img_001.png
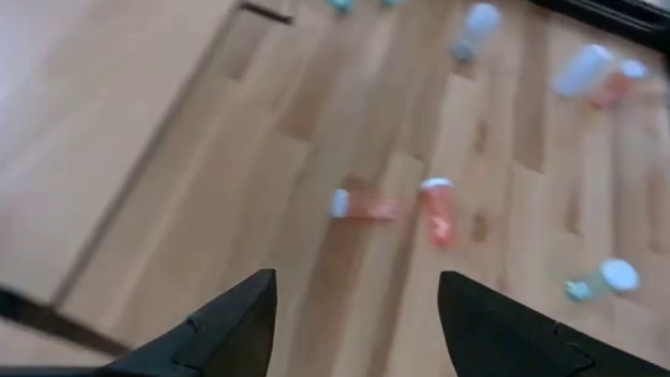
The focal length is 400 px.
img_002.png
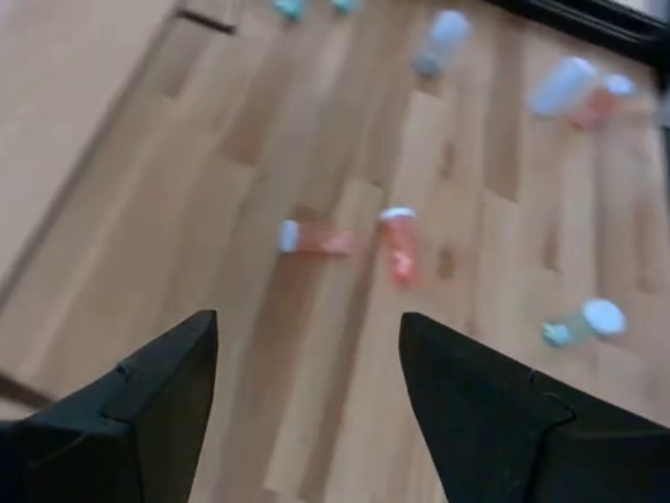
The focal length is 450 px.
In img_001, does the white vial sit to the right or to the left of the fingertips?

right

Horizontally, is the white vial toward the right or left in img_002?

right

